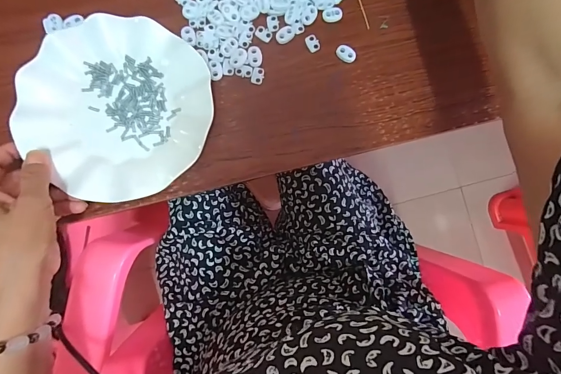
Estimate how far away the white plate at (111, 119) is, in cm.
33.1
